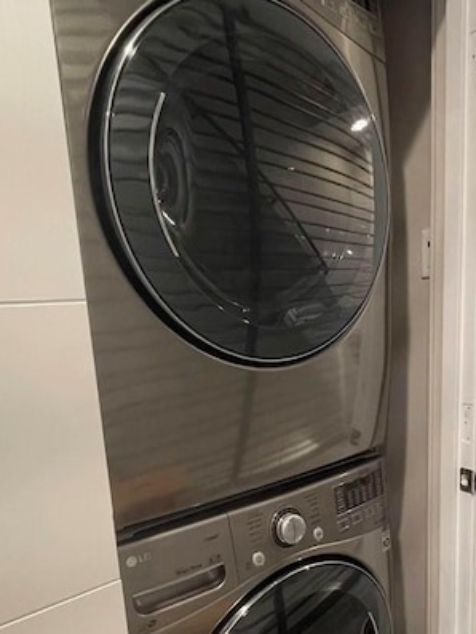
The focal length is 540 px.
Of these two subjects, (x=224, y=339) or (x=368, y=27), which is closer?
(x=224, y=339)

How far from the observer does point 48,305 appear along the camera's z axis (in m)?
0.60

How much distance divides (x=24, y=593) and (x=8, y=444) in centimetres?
16

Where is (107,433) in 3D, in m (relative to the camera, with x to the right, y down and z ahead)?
(-0.17, 0.16, 0.75)

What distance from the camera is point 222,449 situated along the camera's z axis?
85 cm

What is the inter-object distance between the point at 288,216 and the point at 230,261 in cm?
13

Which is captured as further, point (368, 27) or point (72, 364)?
point (368, 27)

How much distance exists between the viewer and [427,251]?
1.15 meters

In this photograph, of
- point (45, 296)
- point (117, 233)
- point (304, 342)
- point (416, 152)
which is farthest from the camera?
point (416, 152)

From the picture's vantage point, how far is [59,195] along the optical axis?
2.00 feet

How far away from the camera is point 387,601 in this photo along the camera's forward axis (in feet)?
3.47

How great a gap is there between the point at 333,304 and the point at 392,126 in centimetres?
52

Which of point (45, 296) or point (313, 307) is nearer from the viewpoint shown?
point (45, 296)

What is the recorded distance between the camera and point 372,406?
3.46 ft

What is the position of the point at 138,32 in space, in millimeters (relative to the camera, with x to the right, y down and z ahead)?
(-112, -344, 790)

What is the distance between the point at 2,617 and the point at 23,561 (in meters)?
0.06

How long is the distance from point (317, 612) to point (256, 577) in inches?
6.8

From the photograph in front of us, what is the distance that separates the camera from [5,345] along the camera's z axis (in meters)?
0.57

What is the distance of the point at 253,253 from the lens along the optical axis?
86 centimetres

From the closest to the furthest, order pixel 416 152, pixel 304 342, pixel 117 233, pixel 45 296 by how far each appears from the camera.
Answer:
pixel 45 296 < pixel 117 233 < pixel 304 342 < pixel 416 152

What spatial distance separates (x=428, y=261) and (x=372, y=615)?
30.4 inches

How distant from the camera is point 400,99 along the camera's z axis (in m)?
1.23

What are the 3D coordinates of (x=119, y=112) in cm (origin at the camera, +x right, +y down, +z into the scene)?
(-14, -24, 77)
